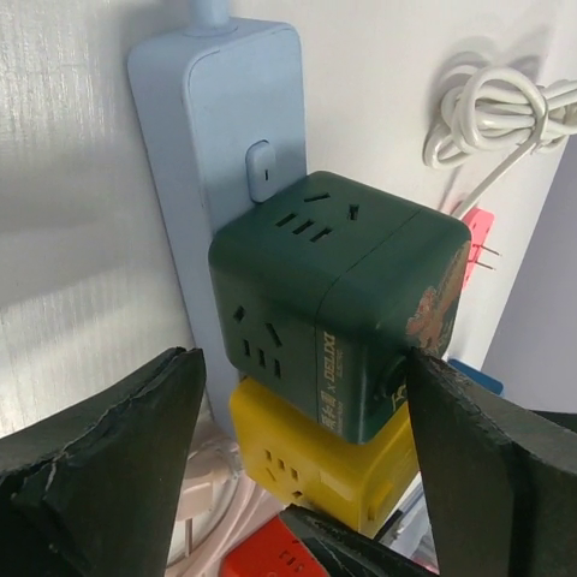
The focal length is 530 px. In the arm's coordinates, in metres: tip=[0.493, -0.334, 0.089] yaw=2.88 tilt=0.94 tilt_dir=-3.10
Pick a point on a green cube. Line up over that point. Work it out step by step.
Green cube: pixel (335, 301)
Going straight down, the gripper lands at: (297, 347)
Gap right in the picture: about -0.004 m
Gap up in the picture: about 0.026 m
Picture right, in the arm's axes = (cos(yaw), sin(yaw)) = (cos(2.88), sin(2.88)) = (-0.966, 0.259)
Picture up, in the arm's axes = (-sin(yaw), cos(yaw)) = (-0.259, -0.966)
Move = gap right * picture right + gap up * picture up = -0.004 * (-0.966, 0.259) + 0.026 * (-0.259, -0.966) = (-0.003, -0.026) m
Target = tip + move = (0.493, -0.334) + (-0.003, -0.026) = (0.490, -0.360) m
Distance to move = sqrt((-0.003)^2 + (-0.026)^2) = 0.026 m
Already lined up (within 0.02 m)? 0.026 >= 0.02, so no
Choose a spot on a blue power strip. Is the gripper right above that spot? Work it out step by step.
Blue power strip: pixel (197, 132)
Going straight down, the gripper lands at: (297, 347)
Gap right in the picture: about -0.003 m
Gap up in the picture: about 0.056 m
Picture right, in the arm's axes = (cos(yaw), sin(yaw)) = (cos(2.88), sin(2.88)) = (-0.966, 0.259)
Picture up, in the arm's axes = (-sin(yaw), cos(yaw)) = (-0.259, -0.966)
Move = gap right * picture right + gap up * picture up = -0.003 * (-0.966, 0.259) + 0.056 * (-0.259, -0.966) = (-0.012, -0.055) m
Target = tip + move = (0.493, -0.334) + (-0.012, -0.055) = (0.481, -0.389) m
Distance to move = sqrt((-0.012)^2 + (-0.055)^2) = 0.056 m
Lined up (within 0.02 m)? 0.056 >= 0.02, so no
